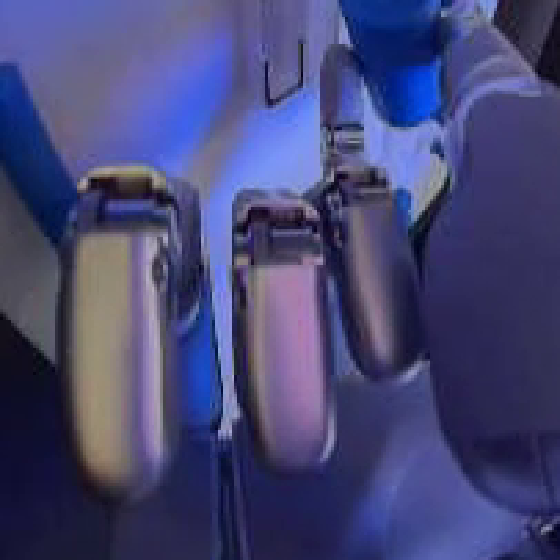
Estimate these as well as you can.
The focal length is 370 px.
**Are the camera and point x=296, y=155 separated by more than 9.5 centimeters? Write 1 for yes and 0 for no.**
1

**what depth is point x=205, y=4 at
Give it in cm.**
Its depth is about 11.0 centimeters.

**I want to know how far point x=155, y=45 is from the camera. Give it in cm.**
The depth is 10.9 centimeters.

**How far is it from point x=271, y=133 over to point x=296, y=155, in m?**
About 0.025 meters.

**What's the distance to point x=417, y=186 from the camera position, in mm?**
363 millimeters.

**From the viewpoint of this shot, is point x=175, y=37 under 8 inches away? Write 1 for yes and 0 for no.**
1

